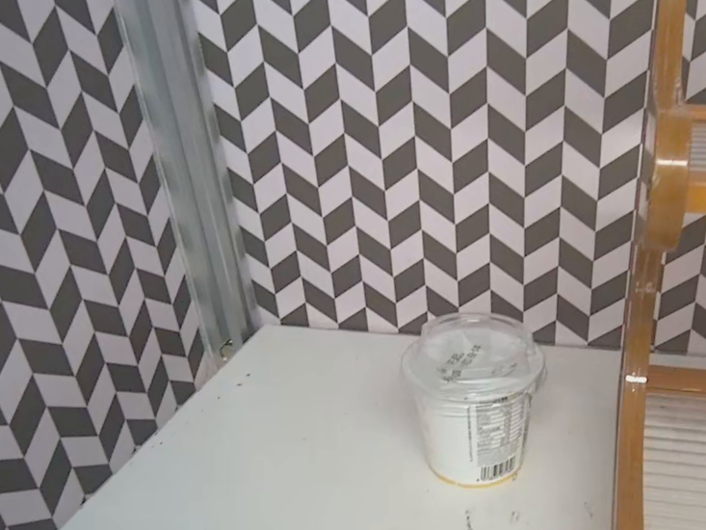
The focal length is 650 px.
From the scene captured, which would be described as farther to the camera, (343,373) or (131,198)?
(131,198)

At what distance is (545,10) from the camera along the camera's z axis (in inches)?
16.32

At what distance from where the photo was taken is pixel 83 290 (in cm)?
44.2

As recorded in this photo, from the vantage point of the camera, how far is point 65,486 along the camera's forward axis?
1.388 feet

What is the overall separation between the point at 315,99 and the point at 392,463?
25.3 centimetres

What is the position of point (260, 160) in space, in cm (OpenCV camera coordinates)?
(-6.1, -6.7, 51.9)

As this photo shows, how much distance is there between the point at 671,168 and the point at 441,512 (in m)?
0.192

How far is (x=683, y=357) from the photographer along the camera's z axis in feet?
1.467

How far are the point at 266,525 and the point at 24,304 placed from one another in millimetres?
186

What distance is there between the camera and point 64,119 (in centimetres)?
43.8

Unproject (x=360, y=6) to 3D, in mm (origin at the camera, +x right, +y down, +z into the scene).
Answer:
(11, -151, 456)

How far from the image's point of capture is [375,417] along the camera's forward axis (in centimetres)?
38.8

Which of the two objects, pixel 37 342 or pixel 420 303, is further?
pixel 420 303

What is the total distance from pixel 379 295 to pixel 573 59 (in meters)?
0.215

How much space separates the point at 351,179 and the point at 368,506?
246 mm

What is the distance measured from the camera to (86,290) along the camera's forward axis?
1.466 feet

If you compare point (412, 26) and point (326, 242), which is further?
point (326, 242)

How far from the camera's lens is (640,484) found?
25.4cm

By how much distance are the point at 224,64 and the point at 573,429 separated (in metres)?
0.338

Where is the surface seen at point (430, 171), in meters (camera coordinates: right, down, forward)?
(0.059, -0.059, 0.475)

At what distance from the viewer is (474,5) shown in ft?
1.407

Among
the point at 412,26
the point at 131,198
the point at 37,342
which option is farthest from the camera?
the point at 131,198

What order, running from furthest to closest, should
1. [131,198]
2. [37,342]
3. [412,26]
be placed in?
[131,198] > [412,26] > [37,342]
